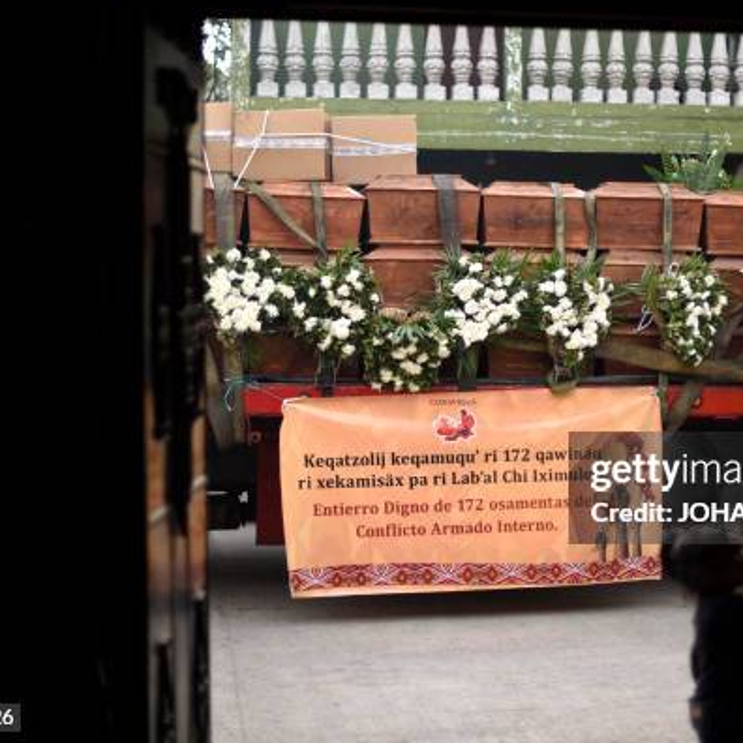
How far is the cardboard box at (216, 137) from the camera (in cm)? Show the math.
Opposite edges: (219, 101), (217, 172)
Actual size ~ 40.6 cm
Size in pixels = sqrt((219 - 217)**2 + (172 - 101)**2) = 71 px
Focal length ~ 1590 px
Distance from the camera = focal length * actual size / size in pixels = 1590 * 40.6 / 71 = 909.2 cm
